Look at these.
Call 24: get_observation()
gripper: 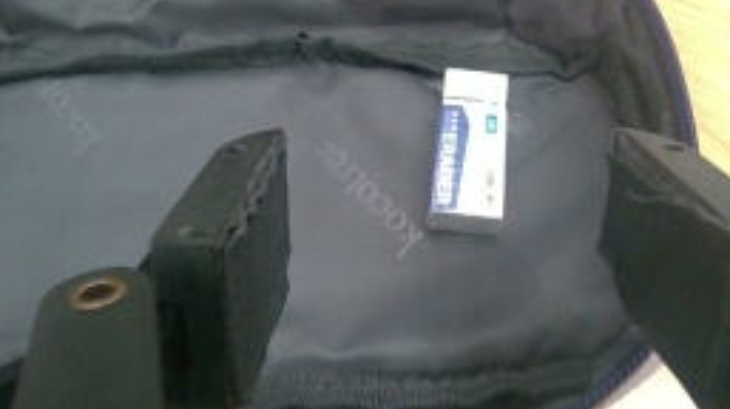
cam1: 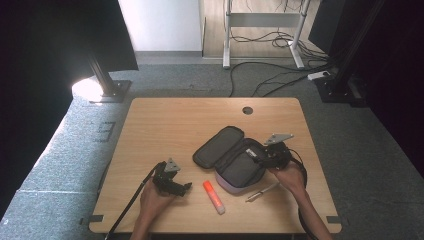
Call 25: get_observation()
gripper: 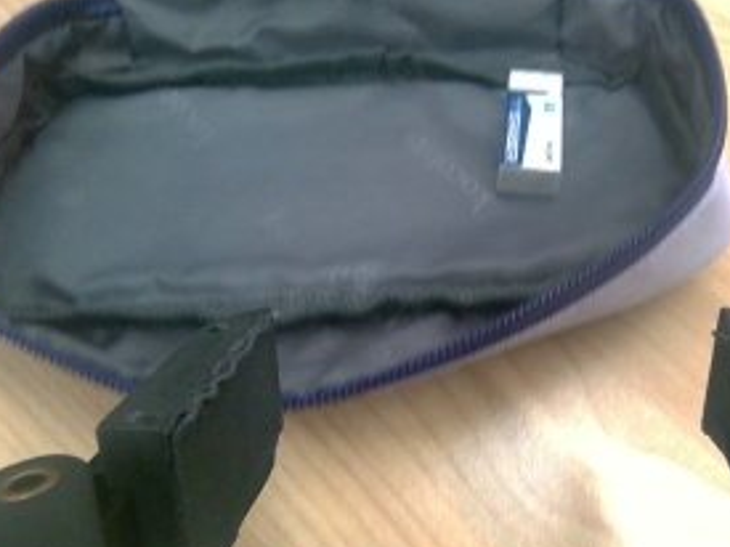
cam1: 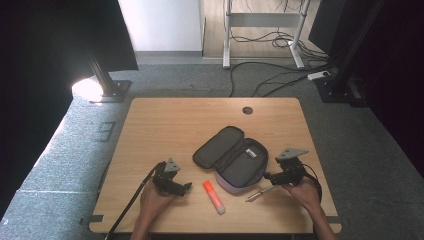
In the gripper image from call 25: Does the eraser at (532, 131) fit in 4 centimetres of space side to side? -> Yes.
